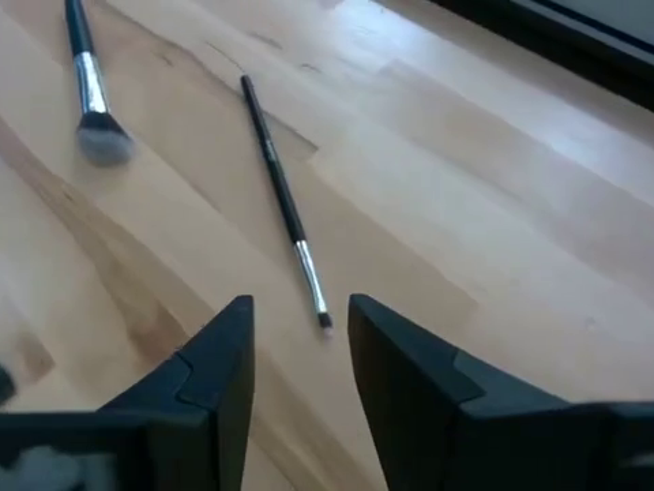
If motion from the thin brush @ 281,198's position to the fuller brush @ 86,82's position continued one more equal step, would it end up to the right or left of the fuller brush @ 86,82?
left
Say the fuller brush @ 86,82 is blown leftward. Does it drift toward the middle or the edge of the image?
the edge
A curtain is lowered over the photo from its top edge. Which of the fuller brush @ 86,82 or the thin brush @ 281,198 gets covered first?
the fuller brush
